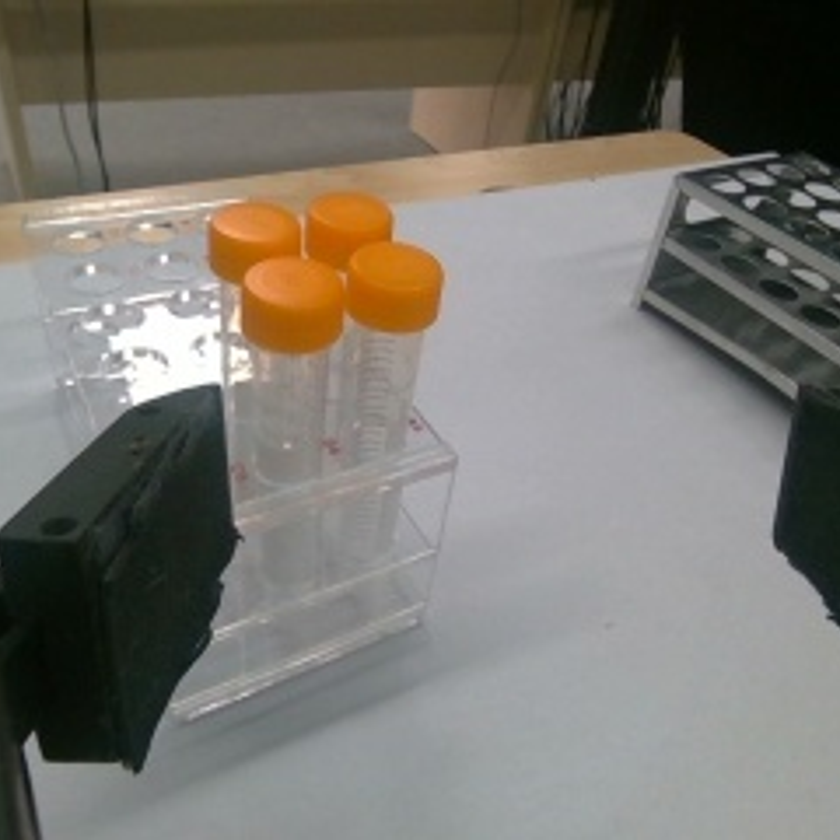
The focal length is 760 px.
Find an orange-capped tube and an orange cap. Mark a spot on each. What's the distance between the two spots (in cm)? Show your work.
Orange-capped tube: pixel (348, 218), depth ~ 17.6 cm
Orange cap: pixel (393, 288), depth ~ 15.8 cm
Offset in the image plane ~ 2.2 cm
Depth offset = 17.6 - 15.8 = 1.8 cm
Straight-line distance = sqrt(offset in the image plane**2 + depth offset**2) = sqrt(2.2**2 + 1.8**2) = 2.8 cm
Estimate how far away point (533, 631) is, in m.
0.242
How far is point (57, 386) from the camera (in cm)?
29.6
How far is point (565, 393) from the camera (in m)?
0.337
